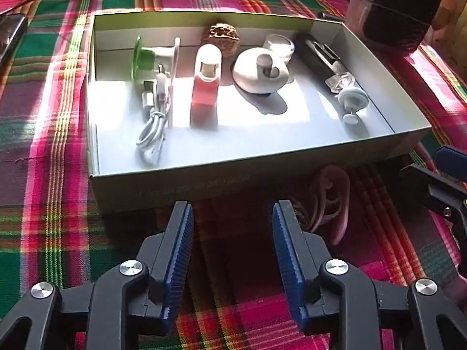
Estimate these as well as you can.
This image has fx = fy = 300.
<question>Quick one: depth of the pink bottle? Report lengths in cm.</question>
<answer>19.6 cm.</answer>
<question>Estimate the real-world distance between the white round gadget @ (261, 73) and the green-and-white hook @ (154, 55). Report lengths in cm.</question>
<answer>7.9 cm.</answer>
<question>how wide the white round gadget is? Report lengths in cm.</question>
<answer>4.0 cm.</answer>
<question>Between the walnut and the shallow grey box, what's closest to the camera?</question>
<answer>The shallow grey box.</answer>
